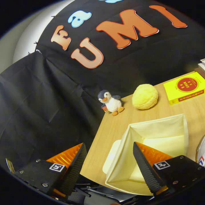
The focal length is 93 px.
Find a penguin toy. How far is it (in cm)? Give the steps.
Location: (110, 102)
Endpoints: (97, 96), (124, 109)
Size in pixels = √((124 - 97)² + (109 - 96)²) = 30 px
True size ≈ 23.0 cm
Distance = focal length · true size / size in pixels = 93 · 23.0 / 30 = 71.3 cm
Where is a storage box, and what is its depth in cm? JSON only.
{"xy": [157, 129], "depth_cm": 28.9}
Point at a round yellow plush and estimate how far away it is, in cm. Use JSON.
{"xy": [145, 96], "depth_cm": 48.2}
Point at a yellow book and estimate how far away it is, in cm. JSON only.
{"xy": [186, 87], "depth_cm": 36.4}
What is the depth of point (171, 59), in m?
0.48
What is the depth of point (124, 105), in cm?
74.9
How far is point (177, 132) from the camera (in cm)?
25.1
